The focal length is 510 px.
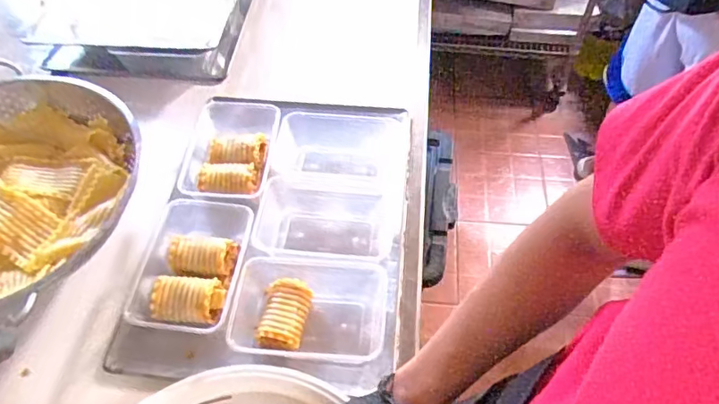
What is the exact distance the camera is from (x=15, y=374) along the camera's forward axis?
586 millimetres

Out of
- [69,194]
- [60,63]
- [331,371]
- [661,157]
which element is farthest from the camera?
[60,63]

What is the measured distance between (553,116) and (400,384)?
170.5 cm

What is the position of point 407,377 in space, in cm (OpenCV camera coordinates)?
(4.5, 16.6, 48.5)

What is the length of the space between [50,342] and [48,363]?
25mm

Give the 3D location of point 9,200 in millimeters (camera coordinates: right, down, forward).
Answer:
(-429, -2, 628)

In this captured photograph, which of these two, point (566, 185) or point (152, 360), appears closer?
point (152, 360)

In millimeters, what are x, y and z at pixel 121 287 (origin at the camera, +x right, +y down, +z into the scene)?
(-317, 114, 682)

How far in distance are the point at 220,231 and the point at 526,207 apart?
1303 millimetres

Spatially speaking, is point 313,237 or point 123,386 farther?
point 313,237

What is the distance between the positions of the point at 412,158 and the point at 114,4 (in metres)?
0.693

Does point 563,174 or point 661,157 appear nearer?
point 661,157

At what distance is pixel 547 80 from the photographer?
76.32 inches

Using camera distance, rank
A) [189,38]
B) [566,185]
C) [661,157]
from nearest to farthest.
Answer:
[661,157] < [189,38] < [566,185]

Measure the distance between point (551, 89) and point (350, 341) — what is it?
1.642 m

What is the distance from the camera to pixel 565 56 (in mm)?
1874

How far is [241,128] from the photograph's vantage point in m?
0.768

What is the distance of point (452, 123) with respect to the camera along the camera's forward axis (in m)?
2.076

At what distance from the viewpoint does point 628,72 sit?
1232mm

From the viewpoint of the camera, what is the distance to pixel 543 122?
194.7 centimetres

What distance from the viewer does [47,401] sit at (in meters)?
0.582

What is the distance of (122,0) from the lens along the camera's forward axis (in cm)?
102.1

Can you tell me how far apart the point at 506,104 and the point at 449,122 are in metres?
0.231
